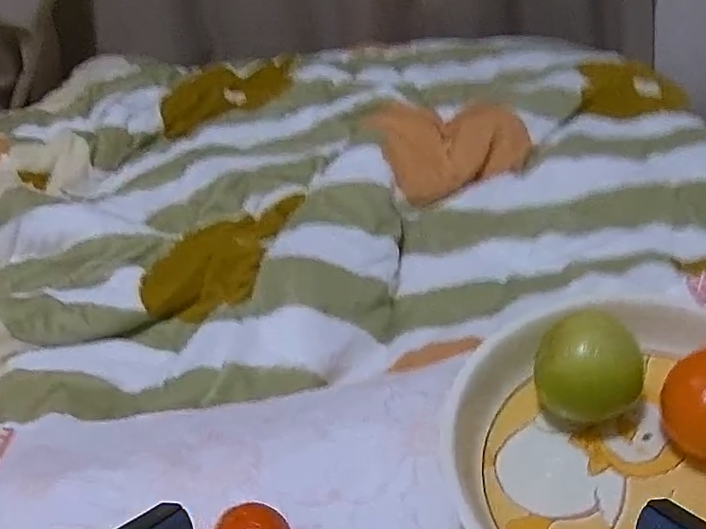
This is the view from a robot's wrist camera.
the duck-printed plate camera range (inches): 12.6
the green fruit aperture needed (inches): 2.1
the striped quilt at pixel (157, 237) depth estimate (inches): 31.1
